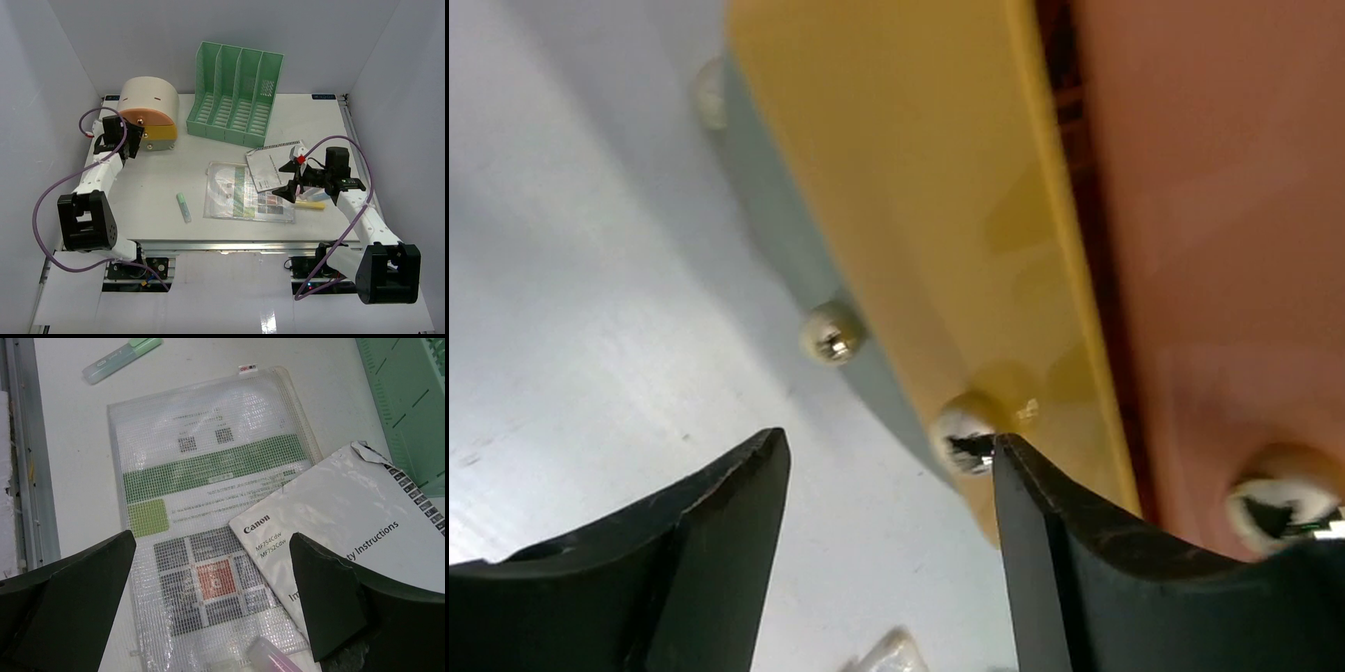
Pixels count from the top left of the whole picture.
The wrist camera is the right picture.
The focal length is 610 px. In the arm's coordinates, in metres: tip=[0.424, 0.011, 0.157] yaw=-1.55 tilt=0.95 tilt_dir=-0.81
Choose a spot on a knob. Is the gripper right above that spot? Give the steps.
Knob: at (968, 430)
Spot straight below the gripper: (656, 346)
Error right in the image ≈ 0.016 m
Error up in the image ≈ 0.004 m
Image right, in the arm's axes = (cos(yaw), sin(yaw)) = (cos(-1.55), sin(-1.55)) = (0.021, -1.000)
Image up, in the arm's axes = (-sin(yaw), cos(yaw)) = (1.000, 0.021)
Move = error right × image right + error up × image up = 0.016 × (0.021, -1.000) + 0.004 × (1.000, 0.021) = (0.004, -0.016) m
New position = tip + move = (0.424, 0.011) + (0.004, -0.016) = (0.428, -0.005) m
Distance to move = √(0.004² + (-0.016)²) = 0.016 m
Lined up (within 0.02 m)? 0.016 < 0.02, so yes
